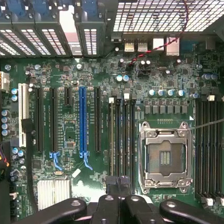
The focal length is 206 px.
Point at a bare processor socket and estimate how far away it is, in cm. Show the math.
Pixel: (163, 155)
Edge pixels: (164, 128), (165, 187)
Span in pixels = √((165 - 164)² + (187 - 128)²) = 59 px
Real span ≈ 8.3 cm
Distance from the camera = focal length × real span / span in pixels = 206 × 8.3 / 59 = 29.0 cm
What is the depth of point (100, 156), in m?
0.291
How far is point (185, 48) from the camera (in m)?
0.284
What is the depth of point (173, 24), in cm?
23.2
